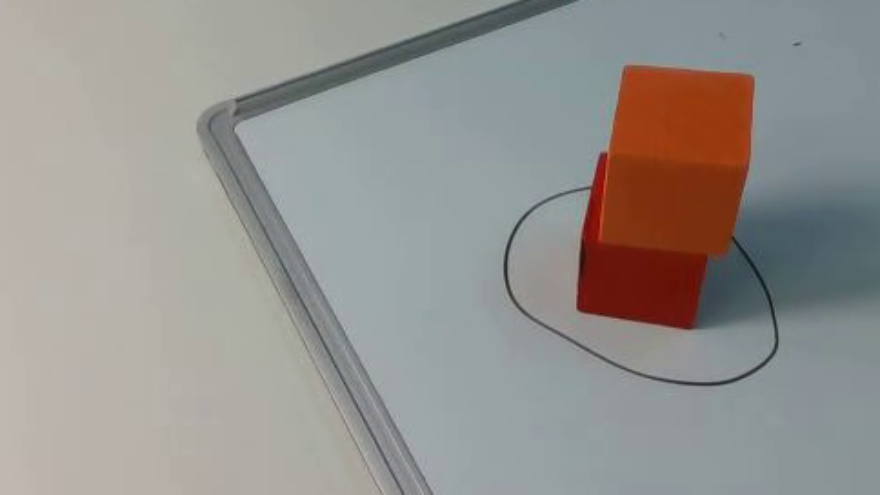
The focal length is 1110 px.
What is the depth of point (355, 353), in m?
0.47
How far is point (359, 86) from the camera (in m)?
0.59
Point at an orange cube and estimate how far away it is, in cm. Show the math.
Location: (680, 142)
Edges: (667, 249), (689, 70)
Size in pixels = sqrt((689 - 667)^2 + (249 - 70)^2) = 180 px
Physical size: about 6.8 cm
Distance = focal length * physical size / size in pixels = 1110 * 6.8 / 180 = 41.9 cm
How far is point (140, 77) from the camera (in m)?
0.62
